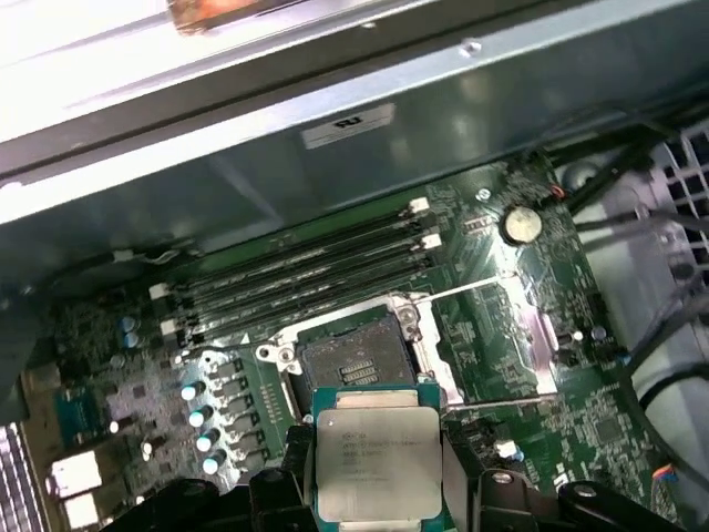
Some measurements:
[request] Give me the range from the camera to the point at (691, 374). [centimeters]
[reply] About 24.7 cm.
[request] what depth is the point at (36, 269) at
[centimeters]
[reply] About 18.1 cm.
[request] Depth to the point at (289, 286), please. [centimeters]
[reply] About 24.7 cm.
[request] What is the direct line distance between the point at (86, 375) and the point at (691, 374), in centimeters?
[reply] About 34.3 cm.
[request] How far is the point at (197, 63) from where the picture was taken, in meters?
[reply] About 0.279 m.
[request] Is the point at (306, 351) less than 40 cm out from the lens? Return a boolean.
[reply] True
